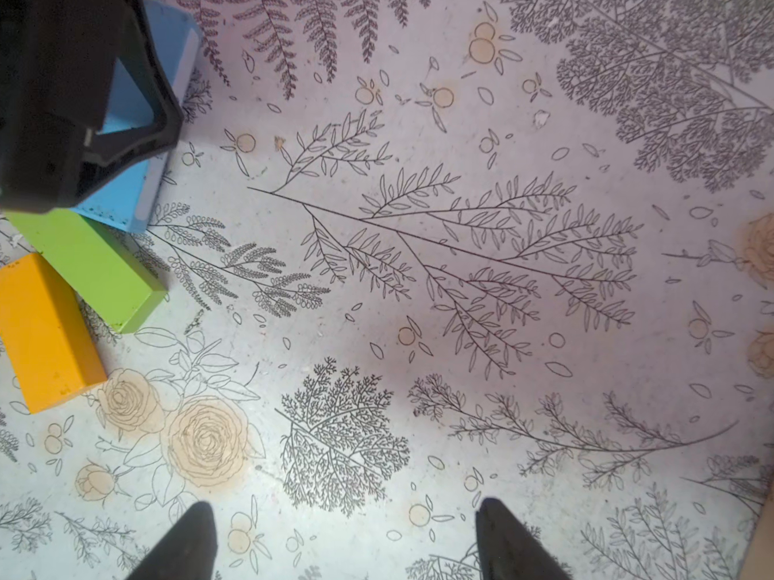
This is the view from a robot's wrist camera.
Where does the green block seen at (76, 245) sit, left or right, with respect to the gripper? left
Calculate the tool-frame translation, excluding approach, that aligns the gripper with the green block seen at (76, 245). 11.7 centimetres left; 3.5 centimetres up
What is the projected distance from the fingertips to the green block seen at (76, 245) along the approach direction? around 9.7 centimetres
